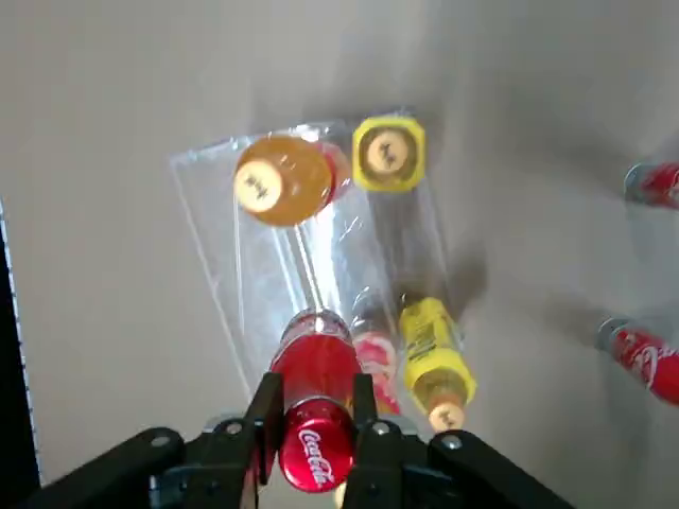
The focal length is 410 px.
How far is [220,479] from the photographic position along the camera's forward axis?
81mm

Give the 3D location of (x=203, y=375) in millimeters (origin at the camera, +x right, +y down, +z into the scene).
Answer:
(-208, 174, 617)

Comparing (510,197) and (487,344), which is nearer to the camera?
(510,197)

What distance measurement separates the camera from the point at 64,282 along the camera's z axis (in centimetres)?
61.0

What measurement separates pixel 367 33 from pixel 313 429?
471 millimetres

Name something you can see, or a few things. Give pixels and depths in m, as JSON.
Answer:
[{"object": "cola bottle", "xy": [317, 409], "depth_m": 0.147}]

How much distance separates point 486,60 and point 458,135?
0.284ft

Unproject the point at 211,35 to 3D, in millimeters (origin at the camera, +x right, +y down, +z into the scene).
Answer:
(-159, -276, 501)

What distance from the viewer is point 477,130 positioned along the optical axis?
490 mm

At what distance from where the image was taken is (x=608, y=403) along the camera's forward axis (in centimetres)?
54.9

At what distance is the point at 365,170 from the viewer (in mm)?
339

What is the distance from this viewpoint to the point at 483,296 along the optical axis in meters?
0.537

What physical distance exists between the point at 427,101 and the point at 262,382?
0.440m

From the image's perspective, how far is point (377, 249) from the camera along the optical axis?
0.536 meters

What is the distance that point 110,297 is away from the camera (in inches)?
23.85

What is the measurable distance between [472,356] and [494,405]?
0.265 feet

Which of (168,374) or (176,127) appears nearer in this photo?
(176,127)

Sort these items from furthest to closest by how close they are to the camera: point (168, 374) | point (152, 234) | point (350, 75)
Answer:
point (168, 374), point (152, 234), point (350, 75)
